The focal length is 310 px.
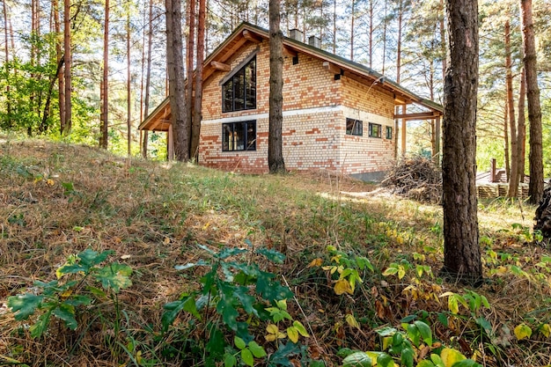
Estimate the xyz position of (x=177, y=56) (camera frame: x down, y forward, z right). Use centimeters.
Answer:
(-409, 985, -316)

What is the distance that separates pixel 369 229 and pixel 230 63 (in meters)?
13.7

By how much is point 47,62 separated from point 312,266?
16.4 m

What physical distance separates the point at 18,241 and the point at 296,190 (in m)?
3.98

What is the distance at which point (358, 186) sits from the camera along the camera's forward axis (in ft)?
30.9

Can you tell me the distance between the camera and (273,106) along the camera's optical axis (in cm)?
902

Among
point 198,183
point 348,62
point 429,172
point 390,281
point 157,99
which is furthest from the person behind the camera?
point 157,99

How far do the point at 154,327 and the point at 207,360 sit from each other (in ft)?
1.46

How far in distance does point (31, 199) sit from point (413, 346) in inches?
130

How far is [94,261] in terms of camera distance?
4.30 feet

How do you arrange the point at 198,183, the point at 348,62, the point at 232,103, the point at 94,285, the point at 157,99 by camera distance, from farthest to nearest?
the point at 157,99
the point at 232,103
the point at 348,62
the point at 198,183
the point at 94,285

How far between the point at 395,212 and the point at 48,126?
49.6ft

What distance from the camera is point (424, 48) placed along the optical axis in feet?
51.3

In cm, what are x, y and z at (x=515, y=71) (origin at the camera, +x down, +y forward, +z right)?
(-540, 1475, 1158)

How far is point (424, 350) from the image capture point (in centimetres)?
137

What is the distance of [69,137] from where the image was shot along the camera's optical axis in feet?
23.8

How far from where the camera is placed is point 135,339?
4.86 ft

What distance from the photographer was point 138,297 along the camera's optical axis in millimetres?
1757

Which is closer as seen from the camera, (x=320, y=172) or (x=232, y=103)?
(x=320, y=172)

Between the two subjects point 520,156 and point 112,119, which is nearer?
point 520,156

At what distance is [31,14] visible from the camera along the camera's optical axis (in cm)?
1577

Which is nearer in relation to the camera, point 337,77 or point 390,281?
point 390,281

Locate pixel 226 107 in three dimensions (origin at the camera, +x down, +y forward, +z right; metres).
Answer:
(-3.75, 15.14, -2.42)
